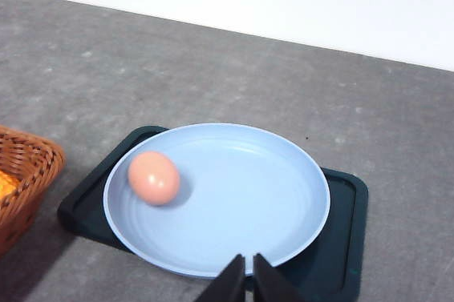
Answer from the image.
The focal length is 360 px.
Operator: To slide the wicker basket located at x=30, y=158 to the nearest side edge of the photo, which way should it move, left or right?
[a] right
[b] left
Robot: [b]
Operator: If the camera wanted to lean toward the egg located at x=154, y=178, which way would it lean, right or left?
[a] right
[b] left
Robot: [b]
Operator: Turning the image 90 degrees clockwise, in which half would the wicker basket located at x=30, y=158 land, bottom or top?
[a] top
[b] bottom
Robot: [a]
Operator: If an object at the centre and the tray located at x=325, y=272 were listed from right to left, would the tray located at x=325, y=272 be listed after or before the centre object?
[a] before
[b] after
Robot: [a]
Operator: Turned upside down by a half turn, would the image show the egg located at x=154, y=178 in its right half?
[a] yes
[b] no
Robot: [a]
